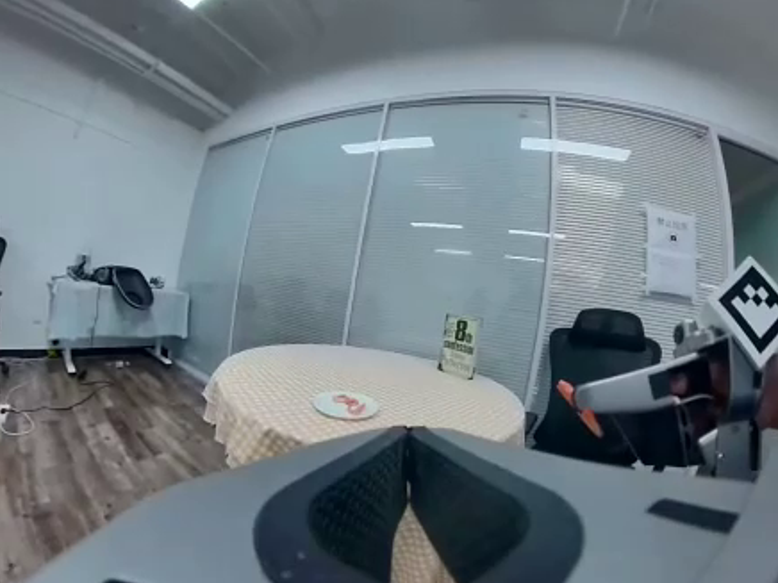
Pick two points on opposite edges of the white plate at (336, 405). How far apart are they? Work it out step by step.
Real size ≈ 15.2 cm
Edge pixels: (314, 405), (379, 405)
Size in pixels = 379 - 314 = 65 px
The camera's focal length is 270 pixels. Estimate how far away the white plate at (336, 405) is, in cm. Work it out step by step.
Distance from the camera = focal length · real size / size in pixels = 270 · 15.2 / 65 = 63.1 cm
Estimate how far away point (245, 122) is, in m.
2.230
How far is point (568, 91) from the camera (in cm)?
127.4
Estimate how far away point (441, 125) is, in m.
1.546
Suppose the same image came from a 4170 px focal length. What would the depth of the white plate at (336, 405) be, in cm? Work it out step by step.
Distance from the camera = focal length · real size / size in pixels = 4170 · 15.2 / 65 = 975.1 cm
